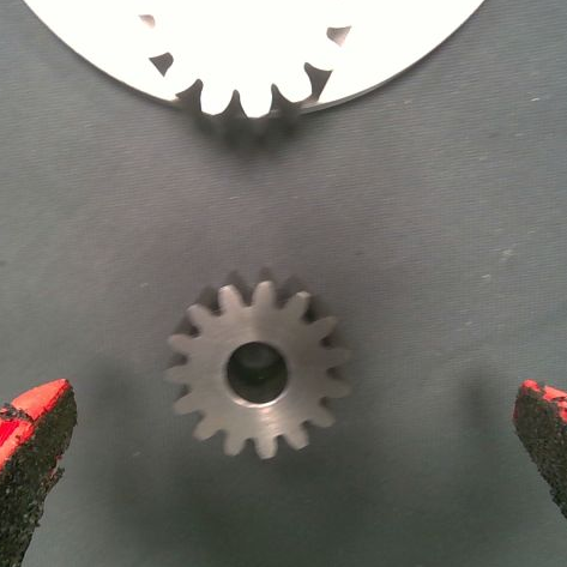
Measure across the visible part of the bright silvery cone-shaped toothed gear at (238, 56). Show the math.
True size ≈ 3.4 cm
Endpoints: (149, 56), (336, 56)
Size in pixels = 336 - 149 = 187 px
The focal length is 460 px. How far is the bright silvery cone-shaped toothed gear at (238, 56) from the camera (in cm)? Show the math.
Depth = focal length × true size / size in pixels = 460 × 3.4 / 187 = 8.4 cm
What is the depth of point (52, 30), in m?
0.115
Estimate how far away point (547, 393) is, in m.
0.087
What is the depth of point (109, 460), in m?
0.135
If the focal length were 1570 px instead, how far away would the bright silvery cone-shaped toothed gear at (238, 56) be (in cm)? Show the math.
Depth = focal length × true size / size in pixels = 1570 × 3.4 / 187 = 28.5 cm
